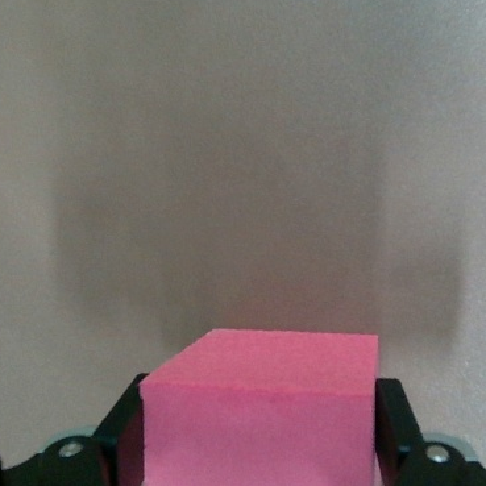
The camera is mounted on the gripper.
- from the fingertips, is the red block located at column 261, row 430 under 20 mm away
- No.
